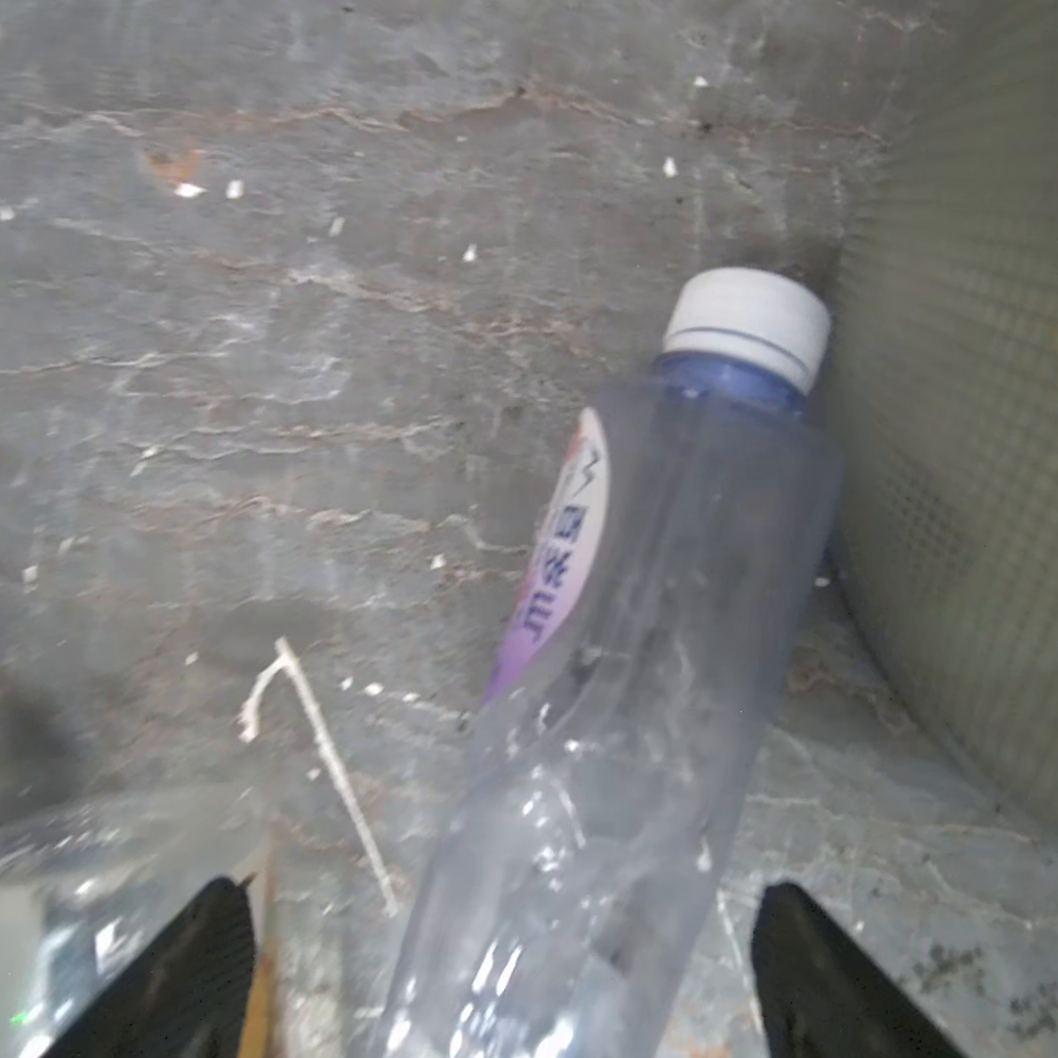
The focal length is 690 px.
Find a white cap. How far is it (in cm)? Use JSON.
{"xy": [749, 314], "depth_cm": 13.5}
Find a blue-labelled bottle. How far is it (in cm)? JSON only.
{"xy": [633, 694], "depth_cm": 12.2}
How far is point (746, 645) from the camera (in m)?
0.124
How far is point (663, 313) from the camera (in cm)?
18.1
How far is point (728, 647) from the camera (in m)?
0.123
